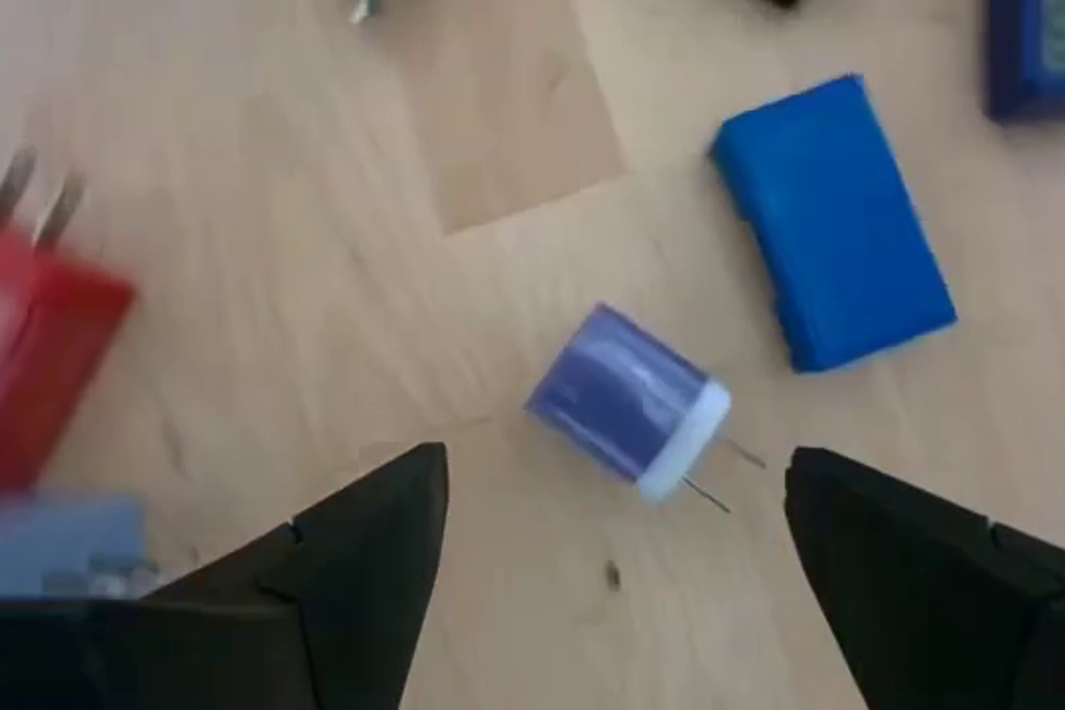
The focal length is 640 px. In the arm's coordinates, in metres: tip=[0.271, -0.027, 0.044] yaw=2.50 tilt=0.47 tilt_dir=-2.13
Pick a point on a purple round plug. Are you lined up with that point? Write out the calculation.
Purple round plug: at (630, 426)
Going straight down, the gripper lands at: (610, 462)
Offset right in the image ≈ 0.004 m
Offset up in the image ≈ 0.007 m
Image right, in the arm's axes = (cos(yaw), sin(yaw)) = (cos(2.50), sin(2.50)) = (-0.801, 0.598)
Image up, in the arm's axes = (-sin(yaw), cos(yaw)) = (-0.598, -0.801)
Move = offset right × image right + offset up × image up = 0.004 × (-0.801, 0.598) + 0.007 × (-0.598, -0.801) = (-0.007, -0.003) m
Goal = tip + move = (0.271, -0.027) + (-0.007, -0.003) = (0.264, -0.030) m
Length of the move = √((-0.007)² + (-0.003)²) = 0.008 m
Lined up (within 0.02 m)? 0.008 < 0.02, so yes
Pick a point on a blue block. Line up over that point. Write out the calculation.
Blue block: at (835, 223)
Going straight down, the gripper lands at: (610, 462)
Offset right in the image ≈ 0.051 m
Offset up in the image ≈ 0.052 m
Image right, in the arm's axes = (cos(yaw), sin(yaw)) = (cos(2.50), sin(2.50)) = (-0.801, 0.598)
Image up, in the arm's axes = (-sin(yaw), cos(yaw)) = (-0.598, -0.801)
Move = offset right × image right + offset up × image up = 0.051 × (-0.801, 0.598) + 0.052 × (-0.598, -0.801) = (-0.072, -0.011) m
Goal = tip + move = (0.271, -0.027) + (-0.072, -0.011) = (0.199, -0.038) m
Length of the move = √((-0.072)² + (-0.011)²) = 0.073 m
Lined up already (within 0.02 m)? 0.073 ≥ 0.02, so no
